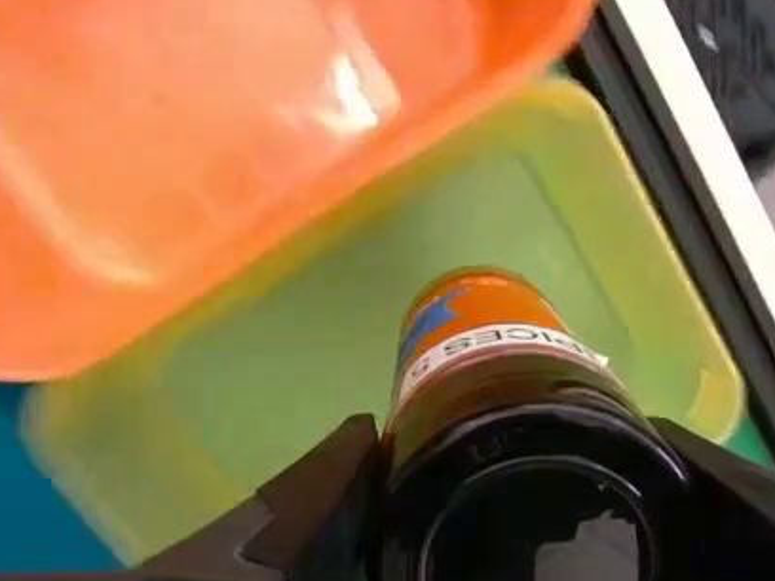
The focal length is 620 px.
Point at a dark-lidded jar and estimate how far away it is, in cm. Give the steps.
Position in the image: (532, 551)
Endpoints: (392, 460), (692, 503)
Size in pixels = √((692 − 392)² + (503 − 460)²) = 303 px
Actual size ≈ 3.9 cm
Distance = focal length × actual size ÷ size in pixels = 620 × 3.9 ÷ 303 = 8.0 cm
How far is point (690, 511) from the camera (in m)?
0.080
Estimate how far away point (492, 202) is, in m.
0.234
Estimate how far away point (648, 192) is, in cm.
23.5
